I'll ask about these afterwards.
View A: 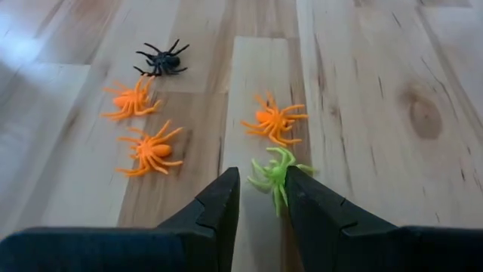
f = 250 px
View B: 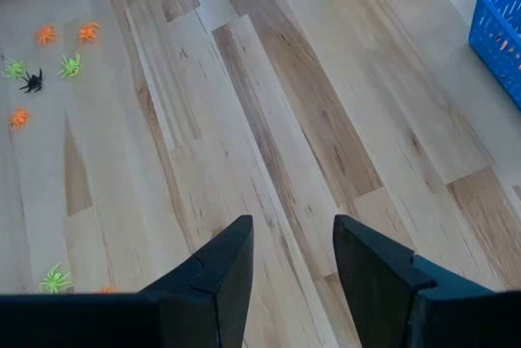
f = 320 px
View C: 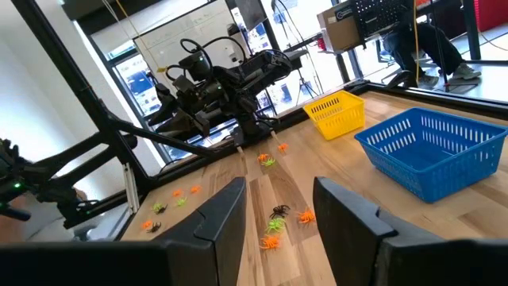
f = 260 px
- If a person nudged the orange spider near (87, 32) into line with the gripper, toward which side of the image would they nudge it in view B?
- Right
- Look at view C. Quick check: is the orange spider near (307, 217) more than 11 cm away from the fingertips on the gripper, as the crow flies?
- Yep
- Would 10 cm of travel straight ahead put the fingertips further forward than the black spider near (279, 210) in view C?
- Nope
